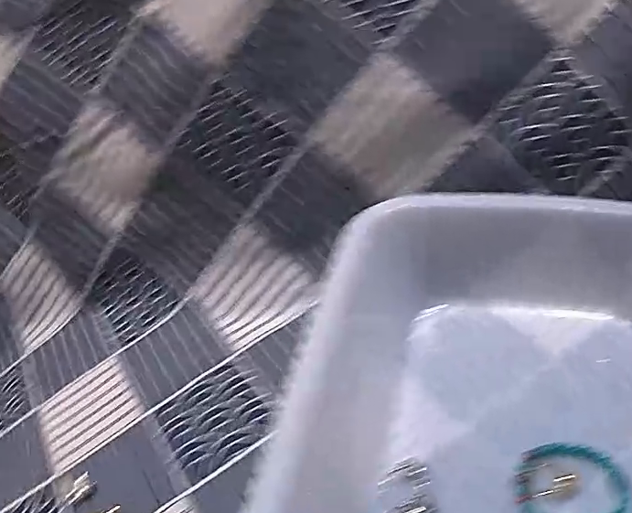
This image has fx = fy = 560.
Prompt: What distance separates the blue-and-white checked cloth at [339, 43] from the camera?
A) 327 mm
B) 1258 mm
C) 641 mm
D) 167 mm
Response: A) 327 mm

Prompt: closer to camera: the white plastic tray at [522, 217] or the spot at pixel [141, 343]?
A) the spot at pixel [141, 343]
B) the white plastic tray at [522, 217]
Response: B) the white plastic tray at [522, 217]

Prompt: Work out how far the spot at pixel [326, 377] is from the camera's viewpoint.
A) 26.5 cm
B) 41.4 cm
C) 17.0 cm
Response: A) 26.5 cm

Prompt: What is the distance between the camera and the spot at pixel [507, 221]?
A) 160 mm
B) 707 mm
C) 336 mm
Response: C) 336 mm

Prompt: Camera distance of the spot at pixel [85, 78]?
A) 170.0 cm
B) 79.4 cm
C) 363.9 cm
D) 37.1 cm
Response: D) 37.1 cm

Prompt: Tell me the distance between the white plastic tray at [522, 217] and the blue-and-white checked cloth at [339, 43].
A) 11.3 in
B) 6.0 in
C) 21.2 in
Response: B) 6.0 in

